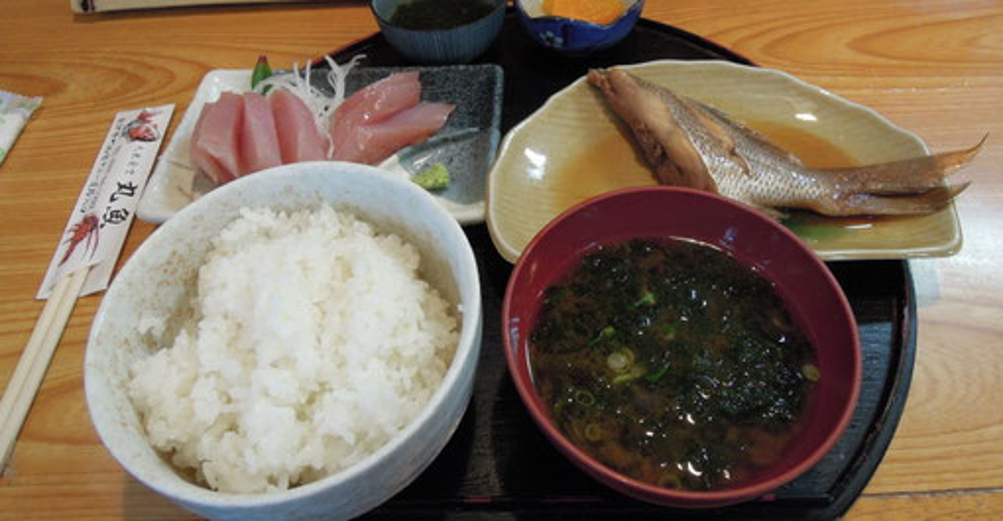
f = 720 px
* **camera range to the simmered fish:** 31.4 cm
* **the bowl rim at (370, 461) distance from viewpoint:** 18.9 cm
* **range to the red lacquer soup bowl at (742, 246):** 25.3 cm
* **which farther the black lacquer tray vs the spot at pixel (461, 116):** The spot at pixel (461, 116)
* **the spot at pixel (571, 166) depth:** 34.0 cm
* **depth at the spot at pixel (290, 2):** 44.3 cm
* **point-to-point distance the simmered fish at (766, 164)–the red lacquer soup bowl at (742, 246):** 7.7 cm
